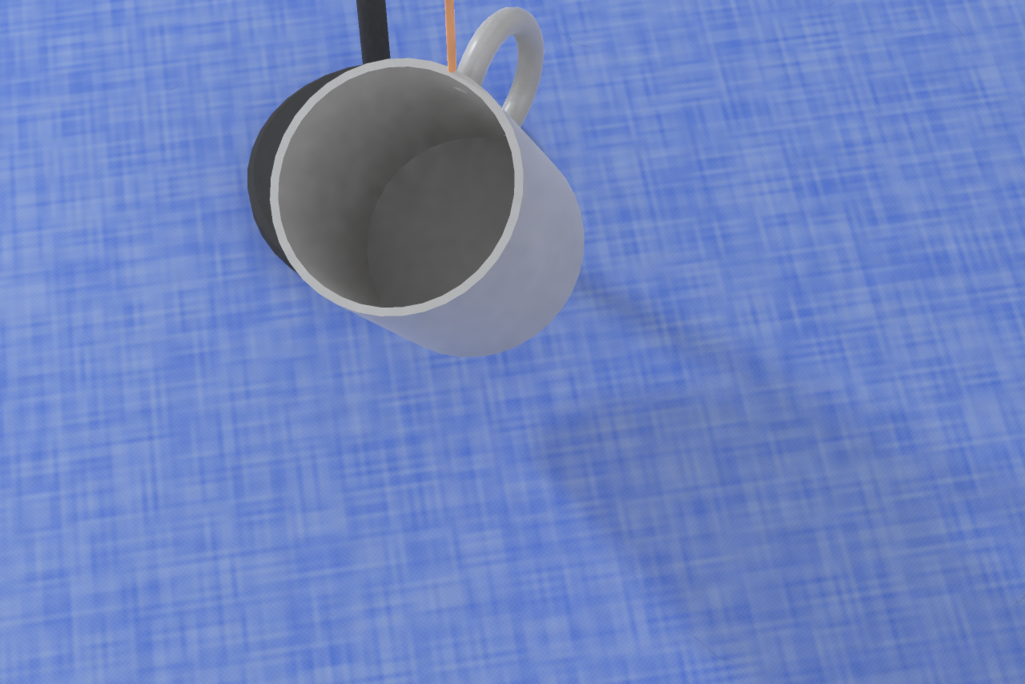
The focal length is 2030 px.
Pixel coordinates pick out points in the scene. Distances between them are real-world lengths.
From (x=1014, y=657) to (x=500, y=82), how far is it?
34.3 centimetres

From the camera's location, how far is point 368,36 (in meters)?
0.798

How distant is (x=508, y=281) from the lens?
2.321ft

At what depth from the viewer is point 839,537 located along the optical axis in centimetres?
80.2

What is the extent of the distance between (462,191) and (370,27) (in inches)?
2.89

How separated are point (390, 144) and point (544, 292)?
0.086 m

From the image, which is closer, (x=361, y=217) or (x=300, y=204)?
(x=300, y=204)

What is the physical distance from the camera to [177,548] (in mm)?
800

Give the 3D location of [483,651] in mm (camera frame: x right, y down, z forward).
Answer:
(-11, 119, 777)

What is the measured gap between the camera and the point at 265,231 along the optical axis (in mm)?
865

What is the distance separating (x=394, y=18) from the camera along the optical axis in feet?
3.091

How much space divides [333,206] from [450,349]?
7.0 cm

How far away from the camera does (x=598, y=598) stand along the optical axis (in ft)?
2.586

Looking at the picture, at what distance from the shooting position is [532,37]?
743mm

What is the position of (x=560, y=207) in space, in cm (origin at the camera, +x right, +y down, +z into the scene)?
(1.7, -5.0, 74.5)

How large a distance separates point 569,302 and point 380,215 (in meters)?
0.100

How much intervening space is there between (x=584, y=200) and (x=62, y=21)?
0.261m

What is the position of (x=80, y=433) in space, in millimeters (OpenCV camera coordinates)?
(-176, 37, 827)

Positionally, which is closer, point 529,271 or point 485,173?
point 529,271

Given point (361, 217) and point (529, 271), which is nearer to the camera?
point (529, 271)

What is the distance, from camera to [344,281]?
75.2 centimetres
